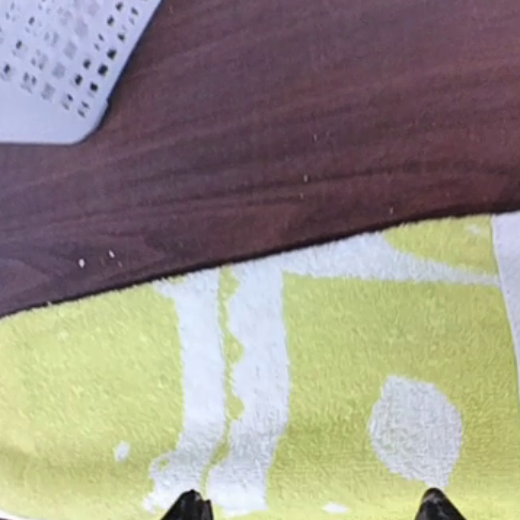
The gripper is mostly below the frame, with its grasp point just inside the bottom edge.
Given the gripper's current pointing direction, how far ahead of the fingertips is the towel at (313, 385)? approx. 6.9 centimetres
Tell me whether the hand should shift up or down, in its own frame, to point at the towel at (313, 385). down
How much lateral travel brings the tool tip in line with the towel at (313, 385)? right: 0.2 centimetres
